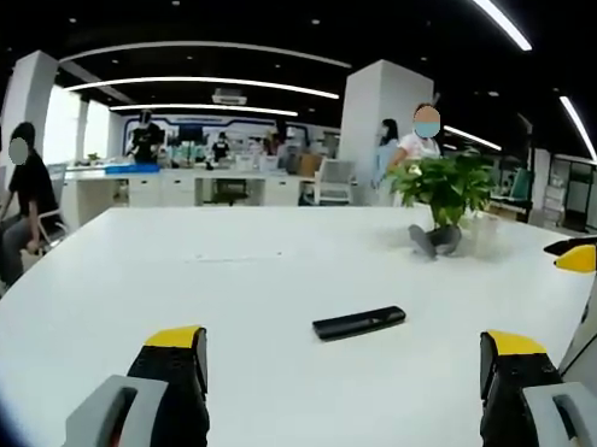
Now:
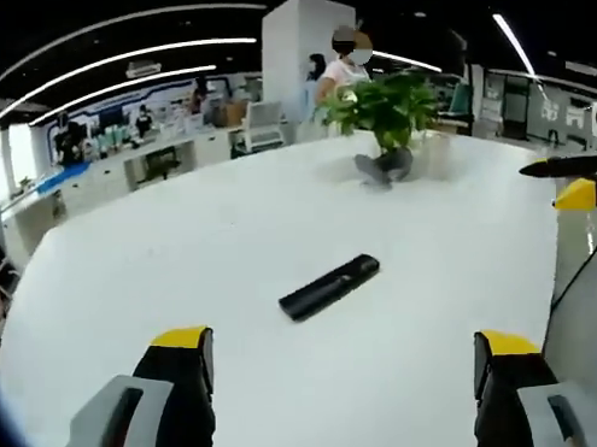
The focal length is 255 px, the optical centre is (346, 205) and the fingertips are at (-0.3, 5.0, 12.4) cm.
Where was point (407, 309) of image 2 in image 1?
[421, 355]
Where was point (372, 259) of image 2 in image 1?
[401, 311]
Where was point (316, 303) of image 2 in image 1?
[345, 331]
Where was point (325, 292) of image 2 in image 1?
[354, 326]
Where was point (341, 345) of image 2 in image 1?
[356, 369]
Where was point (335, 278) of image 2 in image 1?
[365, 318]
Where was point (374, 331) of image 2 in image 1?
[387, 365]
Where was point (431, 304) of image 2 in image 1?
[443, 355]
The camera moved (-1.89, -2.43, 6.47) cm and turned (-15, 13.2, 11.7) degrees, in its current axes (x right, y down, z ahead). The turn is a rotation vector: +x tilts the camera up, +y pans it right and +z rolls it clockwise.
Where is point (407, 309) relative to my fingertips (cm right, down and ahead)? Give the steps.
Same point in image 1: (421, 355)
Lens distortion: too large to triangulate
Depth ≈ 29.1 cm
Right of the camera ≈ 7.4 cm
Down from the camera ≈ 12.8 cm
From the fingertips = (right, down, depth) - fingertips = (7.4, 12.8, 29.1) - (-0.3, 5.0, 12.4) = (7.7, 7.8, 16.7) cm
Between the fingers? no
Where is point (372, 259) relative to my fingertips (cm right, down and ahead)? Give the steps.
Same point in image 1: (401, 311)
Lens distortion: too large to triangulate
Depth ≈ 36.4 cm
Right of the camera = (x - centre x) * depth / focal length = (372 - 346) * 36.4 / 255 = 3.7 cm
Down from the camera = (y - centre y) * depth / focal length = (259 - 205) * 36.4 / 255 = 7.7 cm
From the fingertips = (right, down, depth) - fingertips = (3.7, 7.7, 36.4) - (-0.3, 5.0, 12.4) = (4.0, 2.7, 24.0) cm
Between the fingers? no
